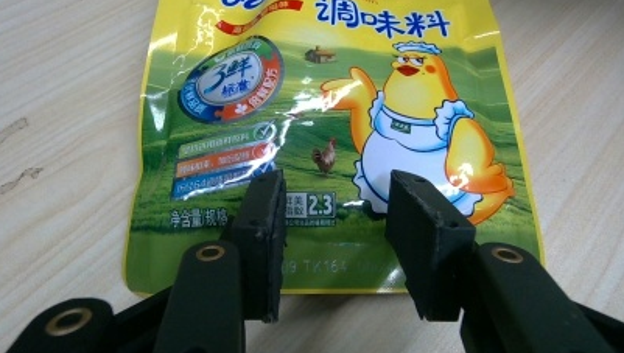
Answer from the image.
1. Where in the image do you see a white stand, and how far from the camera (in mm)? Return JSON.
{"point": null, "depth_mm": null}
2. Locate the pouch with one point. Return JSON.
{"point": [321, 108]}
